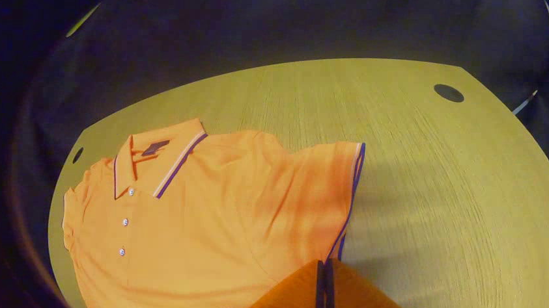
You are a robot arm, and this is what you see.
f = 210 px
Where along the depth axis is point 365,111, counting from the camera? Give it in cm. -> 23.3 cm
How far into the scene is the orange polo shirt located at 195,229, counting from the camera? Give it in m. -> 0.180 m
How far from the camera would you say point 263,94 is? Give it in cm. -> 30.9 cm
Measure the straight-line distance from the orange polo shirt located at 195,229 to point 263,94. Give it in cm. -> 23.0 cm
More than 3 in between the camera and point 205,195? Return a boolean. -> true
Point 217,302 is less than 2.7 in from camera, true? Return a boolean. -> false
